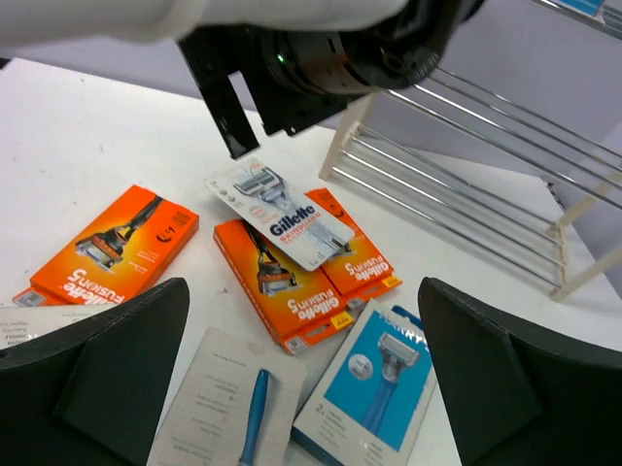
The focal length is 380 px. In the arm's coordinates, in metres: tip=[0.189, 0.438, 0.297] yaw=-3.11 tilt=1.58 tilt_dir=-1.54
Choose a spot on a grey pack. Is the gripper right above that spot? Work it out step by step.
Grey pack: at (233, 409)
Where the gripper would land: (234, 437)
Offset right in the picture ≈ -0.003 m
Offset up in the picture ≈ 0.024 m
Picture right, in the arm's axes = (cos(yaw), sin(yaw)) = (cos(-3.11), sin(-3.11)) = (-1.000, -0.032)
Picture up, in the arm's axes = (-sin(yaw), cos(yaw)) = (0.032, -1.000)
Move = offset right × picture right + offset up × picture up = -0.003 × (-1.000, -0.032) + 0.024 × (0.032, -1.000) = (0.004, -0.024) m
Goal = tip + move = (0.189, 0.438) + (0.004, -0.024) = (0.193, 0.414) m
Length of the move = √(0.004² + (-0.024)²) = 0.024 m
Lined up (within 0.02 m)? 0.024 ≥ 0.02, so no
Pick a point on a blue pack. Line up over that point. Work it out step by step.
Blue pack: at (379, 373)
Where the gripper would land: (234, 437)
Offset right in the picture ≈ 0.150 m
Offset up in the picture ≈ 0.073 m
Picture right, in the arm's axes = (cos(yaw), sin(yaw)) = (cos(-3.11), sin(-3.11)) = (-1.000, -0.032)
Picture up, in the arm's axes = (-sin(yaw), cos(yaw)) = (0.032, -1.000)
Move = offset right × picture right + offset up × picture up = 0.150 × (-1.000, -0.032) + 0.073 × (0.032, -1.000) = (-0.148, -0.078) m
Goal = tip + move = (0.189, 0.438) + (-0.148, -0.078) = (0.041, 0.360) m
Length of the move = √((-0.148)² + (-0.078)²) = 0.167 m
Lined up before moving (within 0.02 m)? 0.167 ≥ 0.02, so no
